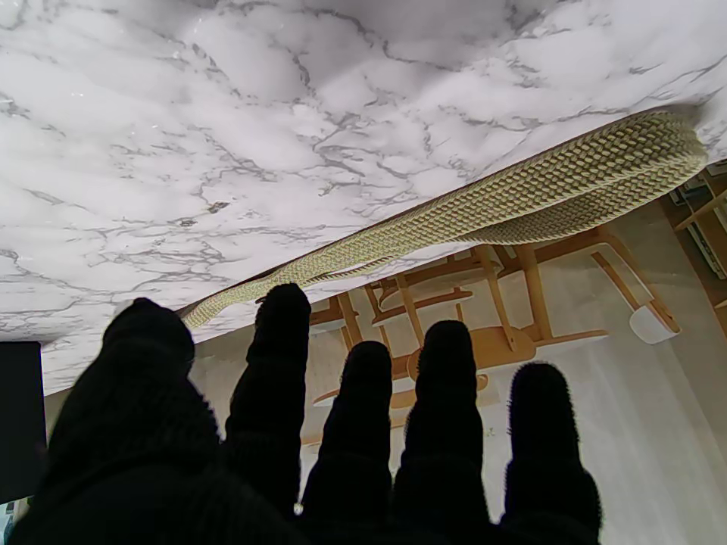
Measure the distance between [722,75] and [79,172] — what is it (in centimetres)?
32.9

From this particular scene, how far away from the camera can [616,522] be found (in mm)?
498

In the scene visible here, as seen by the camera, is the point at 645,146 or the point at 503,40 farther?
the point at 645,146

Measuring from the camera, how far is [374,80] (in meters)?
0.170

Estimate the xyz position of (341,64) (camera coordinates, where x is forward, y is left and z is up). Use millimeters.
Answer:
(157, 9, 77)

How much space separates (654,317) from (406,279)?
0.330 metres

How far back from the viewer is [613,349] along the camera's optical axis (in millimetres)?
558

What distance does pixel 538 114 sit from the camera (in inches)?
8.95

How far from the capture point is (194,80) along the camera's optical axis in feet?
0.476

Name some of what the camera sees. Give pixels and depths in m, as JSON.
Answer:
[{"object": "folded strap", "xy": [546, 190], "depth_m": 0.275}]

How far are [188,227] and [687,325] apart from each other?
0.610 metres

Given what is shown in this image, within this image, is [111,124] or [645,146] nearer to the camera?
[111,124]

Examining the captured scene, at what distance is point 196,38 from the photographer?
13.0 cm

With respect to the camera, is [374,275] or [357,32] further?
[374,275]

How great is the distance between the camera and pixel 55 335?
15.50 inches

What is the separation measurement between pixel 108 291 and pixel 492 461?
496 millimetres

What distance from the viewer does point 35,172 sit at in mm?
168

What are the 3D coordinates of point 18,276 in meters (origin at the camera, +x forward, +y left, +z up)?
(0.253, 0.223, -0.003)
